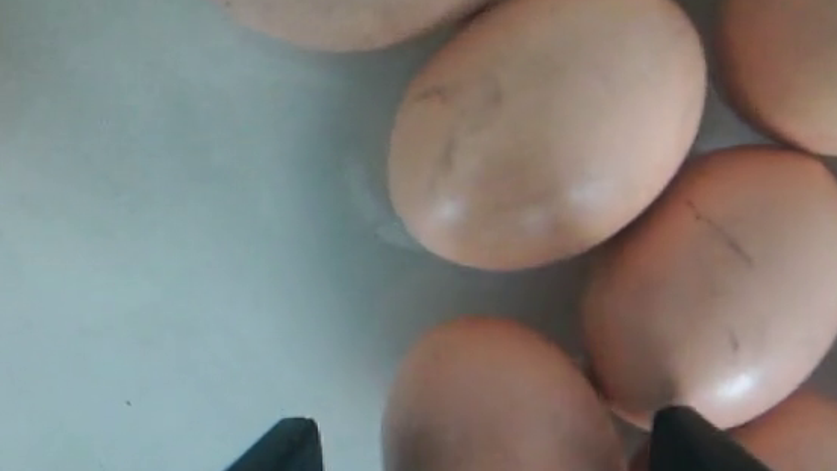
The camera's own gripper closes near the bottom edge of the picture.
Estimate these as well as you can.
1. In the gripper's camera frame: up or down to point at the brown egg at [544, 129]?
up
